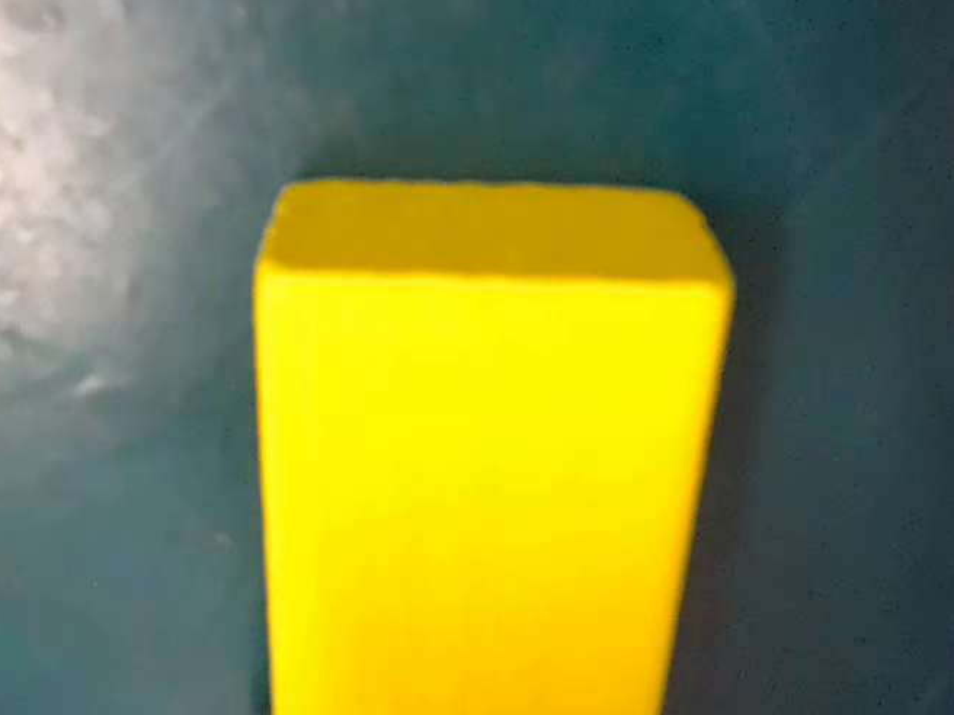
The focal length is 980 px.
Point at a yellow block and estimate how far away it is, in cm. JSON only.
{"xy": [483, 330], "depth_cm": 6.4}
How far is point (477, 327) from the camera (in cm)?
6.4
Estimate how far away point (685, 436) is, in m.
0.067
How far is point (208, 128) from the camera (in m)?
0.071
